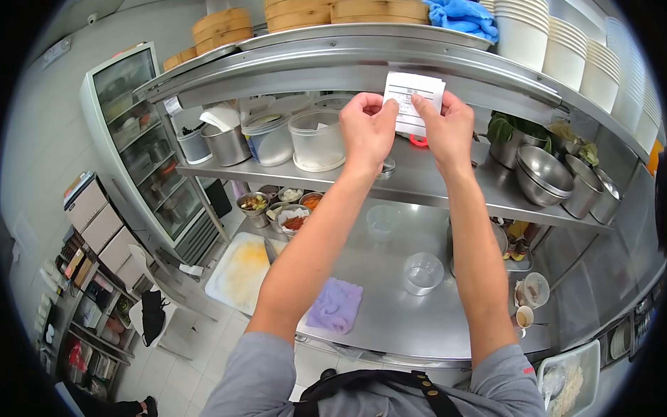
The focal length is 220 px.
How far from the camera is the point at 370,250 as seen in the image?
930 mm

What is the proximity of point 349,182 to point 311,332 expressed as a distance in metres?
0.597

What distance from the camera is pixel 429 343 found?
23.23 inches

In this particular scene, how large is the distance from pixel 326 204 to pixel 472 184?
18.6 cm

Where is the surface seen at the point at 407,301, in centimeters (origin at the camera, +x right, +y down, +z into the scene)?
(28.4, 36.0, 76.0)

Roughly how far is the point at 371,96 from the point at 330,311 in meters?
0.643

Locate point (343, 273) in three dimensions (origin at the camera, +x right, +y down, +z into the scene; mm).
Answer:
(40, 275, 903)

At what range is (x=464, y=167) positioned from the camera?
0.230 m

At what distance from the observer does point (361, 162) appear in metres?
0.245

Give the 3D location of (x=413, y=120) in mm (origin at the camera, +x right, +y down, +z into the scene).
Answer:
(110, -121, 271)

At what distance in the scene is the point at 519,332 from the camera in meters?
0.448

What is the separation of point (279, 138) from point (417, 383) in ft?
1.903

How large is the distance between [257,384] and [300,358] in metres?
1.361

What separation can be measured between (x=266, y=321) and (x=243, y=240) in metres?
0.730

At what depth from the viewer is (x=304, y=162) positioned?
48.5 cm

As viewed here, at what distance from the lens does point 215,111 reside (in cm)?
42.8

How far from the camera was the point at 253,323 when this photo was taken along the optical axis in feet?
0.837

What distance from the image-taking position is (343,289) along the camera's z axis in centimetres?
73.5
